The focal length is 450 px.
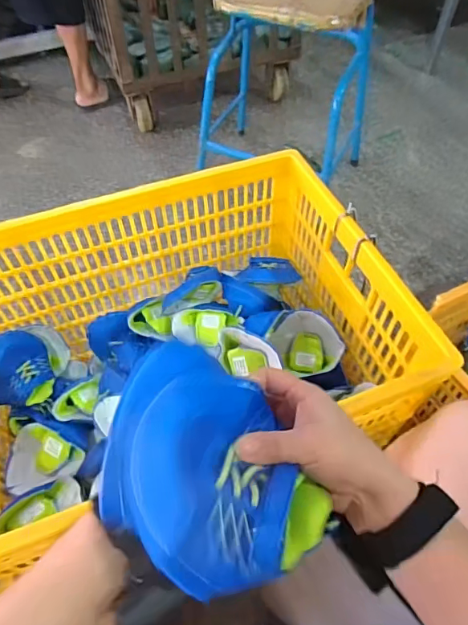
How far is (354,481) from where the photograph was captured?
0.29 m

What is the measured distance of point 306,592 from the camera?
1.685 feet

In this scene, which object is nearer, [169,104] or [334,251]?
[334,251]

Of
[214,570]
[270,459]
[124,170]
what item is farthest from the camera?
[124,170]

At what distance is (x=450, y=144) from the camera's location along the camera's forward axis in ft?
4.82

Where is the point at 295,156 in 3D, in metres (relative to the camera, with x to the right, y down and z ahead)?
(0.107, -0.270, 0.769)

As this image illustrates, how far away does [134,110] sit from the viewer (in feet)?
4.76

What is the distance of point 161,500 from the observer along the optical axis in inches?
10.30

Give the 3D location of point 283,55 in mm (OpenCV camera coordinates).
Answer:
(166, -856, 1476)

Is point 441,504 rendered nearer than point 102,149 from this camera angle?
Yes

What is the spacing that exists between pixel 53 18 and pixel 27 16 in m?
0.08

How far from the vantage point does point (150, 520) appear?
10.26 inches

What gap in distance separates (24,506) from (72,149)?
3.826 ft

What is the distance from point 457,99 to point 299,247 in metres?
1.23

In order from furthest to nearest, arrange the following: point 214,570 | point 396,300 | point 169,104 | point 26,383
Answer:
point 169,104 > point 26,383 > point 396,300 > point 214,570

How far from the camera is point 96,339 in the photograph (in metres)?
0.92

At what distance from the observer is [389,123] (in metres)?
1.55

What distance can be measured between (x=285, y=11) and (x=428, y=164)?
738mm

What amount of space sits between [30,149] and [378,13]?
6.166ft

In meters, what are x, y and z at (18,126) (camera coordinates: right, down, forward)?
(-0.738, -0.637, 1.521)

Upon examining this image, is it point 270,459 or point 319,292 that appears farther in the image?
point 319,292

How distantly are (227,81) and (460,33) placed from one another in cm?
103.2

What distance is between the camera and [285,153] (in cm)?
77.7
